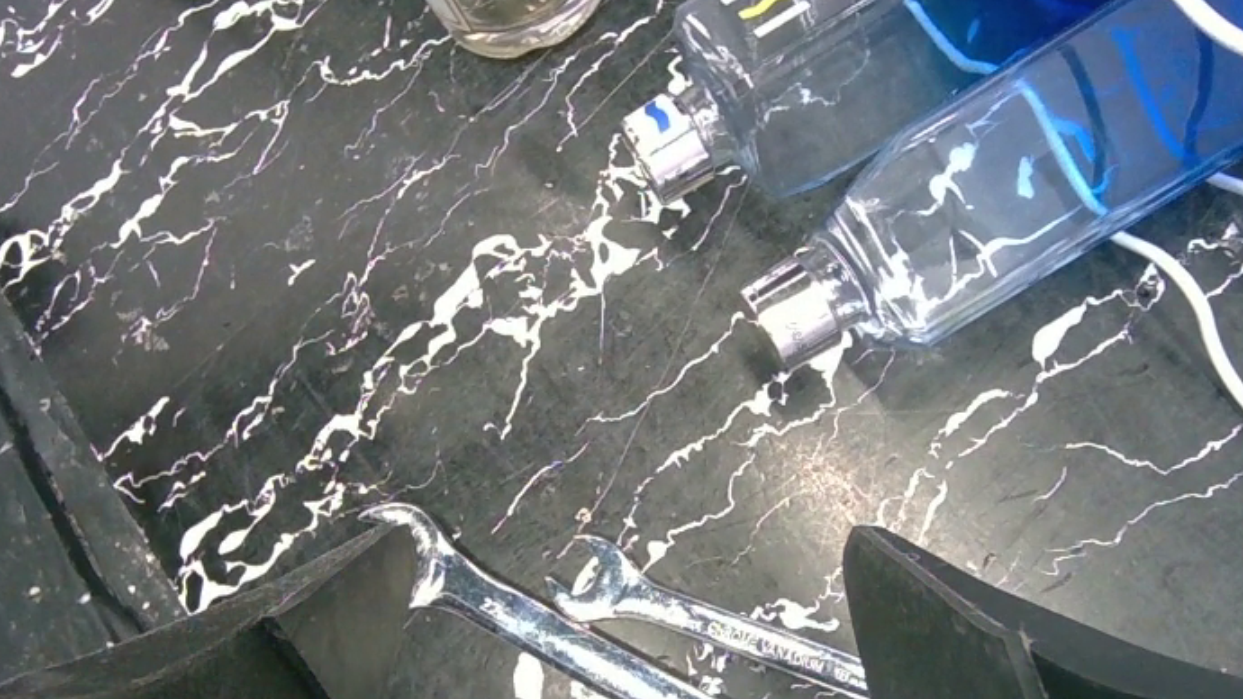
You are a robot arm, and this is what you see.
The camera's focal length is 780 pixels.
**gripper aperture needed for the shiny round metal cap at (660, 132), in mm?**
23 mm

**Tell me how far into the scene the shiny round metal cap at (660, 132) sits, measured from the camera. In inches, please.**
10.5 in

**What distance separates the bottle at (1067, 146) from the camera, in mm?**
225 mm

